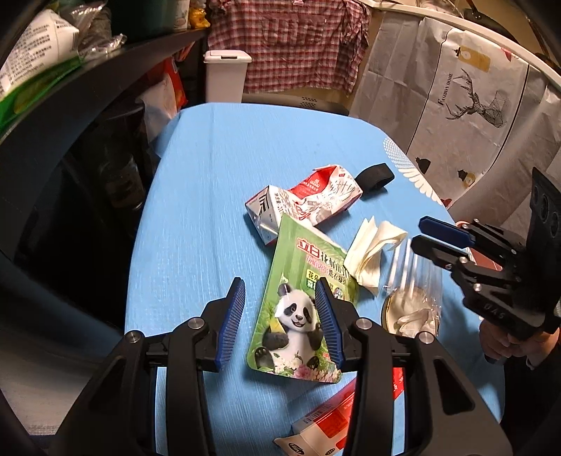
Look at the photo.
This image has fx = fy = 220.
[INFO] farther object (the crushed red-and-white milk carton at column 305, row 202 | the green panda-printed plastic pouch at column 301, row 302): The crushed red-and-white milk carton
[INFO] the blue cloth-covered table at column 196, row 195/the white lidded bin at column 225, row 75 farther from lens: The white lidded bin
[INFO] depth reading for the spot at pixel column 227, row 259: 0.183 m
[INFO] the spot at pixel column 462, row 261 depth: 0.120 m
[INFO] proximity winner the spot at pixel column 456, row 193 vs the spot at pixel column 304, row 344: The spot at pixel column 304, row 344
[INFO] distance from the blue cloth-covered table at column 196, row 195 to the green panda-printed plastic pouch at column 301, row 302: 0.158 m
[INFO] the spot at pixel column 351, row 343 distance from viewpoint: 0.069 m
[INFO] depth separation the spot at pixel column 157, row 189 to the spot at pixel column 443, row 218: 0.082 m
